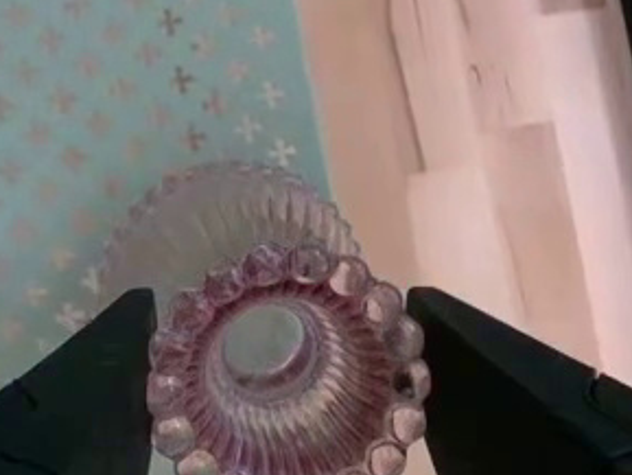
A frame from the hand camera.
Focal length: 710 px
Depth of the spot at (475, 449) from the viewer? Tell me briefly.
=> Estimated at 3 inches.
How much distance separates the camera from the spot at (95, 68)? Tell me briefly.
=> 7 inches.
Judging from the image, how far is the spot at (291, 281) from the spot at (254, 75)? Tell me briefly.
=> It comes to 4 inches.
Need depth of the spot at (291, 281) from the camera. Tell me briefly.
=> 4 inches, roughly.
Depth difference? the spot at (254, 75) vs. the spot at (501, 473). Tell me briefly.
=> 4 inches farther.
